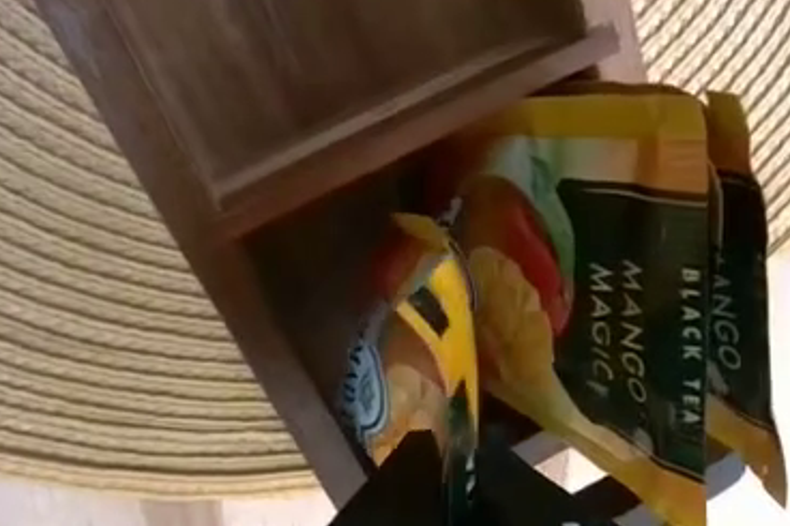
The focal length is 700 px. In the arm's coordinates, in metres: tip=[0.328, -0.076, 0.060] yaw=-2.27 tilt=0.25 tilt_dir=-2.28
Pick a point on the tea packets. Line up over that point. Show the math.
Tea packets: at (634, 290)
Spot straight below the gripper: (361, 319)
Offset right in the picture ≈ 0.027 m
Offset up in the picture ≈ 0.027 m
Picture right, in the arm's axes = (cos(yaw), sin(yaw)) = (cos(-2.27), sin(-2.27)) = (-0.644, -0.765)
Picture up, in the arm's axes = (-sin(yaw), cos(yaw)) = (0.765, -0.644)
Move = offset right × picture right + offset up × picture up = 0.027 × (-0.644, -0.765) + 0.027 × (0.765, -0.644) = (0.003, -0.038) m
Goal = tip + move = (0.328, -0.076) + (0.003, -0.038) = (0.331, -0.114) m
Distance to move = √(0.003² + (-0.038)²) = 0.038 m
Already lined up (within 0.02 m)? 0.038 ≥ 0.02, so no
